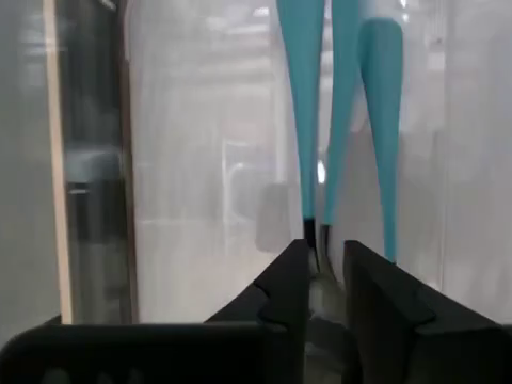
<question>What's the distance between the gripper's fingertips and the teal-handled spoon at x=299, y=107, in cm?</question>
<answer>5.4cm</answer>
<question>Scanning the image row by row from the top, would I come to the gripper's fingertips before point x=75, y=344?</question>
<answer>yes</answer>
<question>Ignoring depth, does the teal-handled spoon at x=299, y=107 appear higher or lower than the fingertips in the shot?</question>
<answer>higher</answer>
